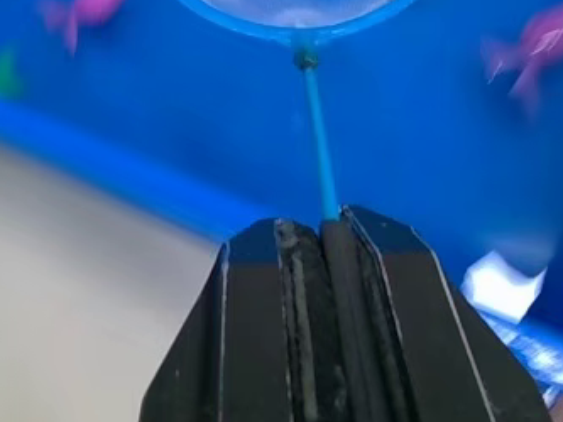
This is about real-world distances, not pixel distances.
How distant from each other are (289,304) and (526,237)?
0.160 m

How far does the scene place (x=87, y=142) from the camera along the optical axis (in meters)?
0.188

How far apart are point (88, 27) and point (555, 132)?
18.3cm

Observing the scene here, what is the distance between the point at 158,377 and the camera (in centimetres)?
6.4

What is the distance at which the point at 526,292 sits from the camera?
20.4 cm

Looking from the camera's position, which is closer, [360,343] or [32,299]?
[360,343]

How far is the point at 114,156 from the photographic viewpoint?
0.186 meters

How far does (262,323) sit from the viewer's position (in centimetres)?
6.6

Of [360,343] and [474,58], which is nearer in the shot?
[360,343]

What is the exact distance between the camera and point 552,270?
0.205 meters

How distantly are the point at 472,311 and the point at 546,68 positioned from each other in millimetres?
179

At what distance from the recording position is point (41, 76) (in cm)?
26.5

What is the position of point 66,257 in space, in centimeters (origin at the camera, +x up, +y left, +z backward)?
(-1.7, 7.8, -24.2)

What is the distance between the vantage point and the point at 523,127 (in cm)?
21.8

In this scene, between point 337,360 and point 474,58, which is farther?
point 474,58

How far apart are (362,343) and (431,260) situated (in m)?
0.013

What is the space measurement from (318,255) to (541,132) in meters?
0.161

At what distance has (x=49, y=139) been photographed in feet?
0.618

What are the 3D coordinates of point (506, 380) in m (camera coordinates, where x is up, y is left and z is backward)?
(-0.015, -0.020, -0.062)

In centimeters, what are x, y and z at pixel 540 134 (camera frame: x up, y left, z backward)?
(2.5, -8.4, -21.6)
